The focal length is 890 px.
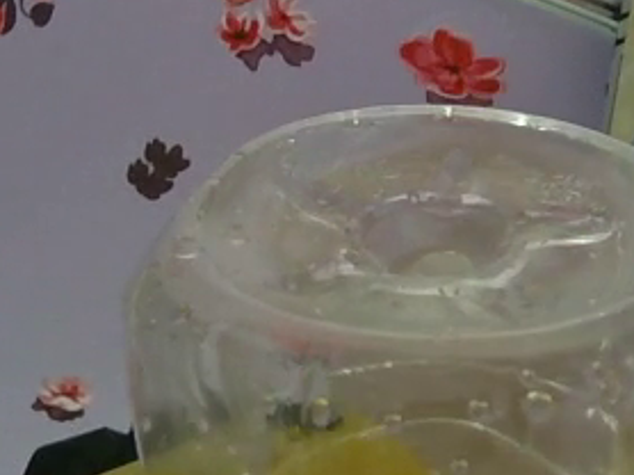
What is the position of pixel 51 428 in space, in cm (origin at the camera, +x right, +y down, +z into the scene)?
(-21.8, 15.5, 78.3)

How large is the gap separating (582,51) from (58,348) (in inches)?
23.75

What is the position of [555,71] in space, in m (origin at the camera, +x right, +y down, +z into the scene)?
(0.256, -0.177, 0.925)

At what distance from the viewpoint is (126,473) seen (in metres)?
0.087

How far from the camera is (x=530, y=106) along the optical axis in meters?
0.915

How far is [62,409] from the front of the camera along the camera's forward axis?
0.788 meters

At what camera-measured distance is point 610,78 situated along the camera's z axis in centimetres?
93.1

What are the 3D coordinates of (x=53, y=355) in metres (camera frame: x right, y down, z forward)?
(-0.220, 0.096, 0.788)

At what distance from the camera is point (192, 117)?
83.0 cm

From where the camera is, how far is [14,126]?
31.16 inches

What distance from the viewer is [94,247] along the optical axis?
2.632 feet

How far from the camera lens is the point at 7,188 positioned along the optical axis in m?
0.788

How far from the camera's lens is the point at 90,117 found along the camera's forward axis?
808mm

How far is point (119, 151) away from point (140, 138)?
0.071 ft
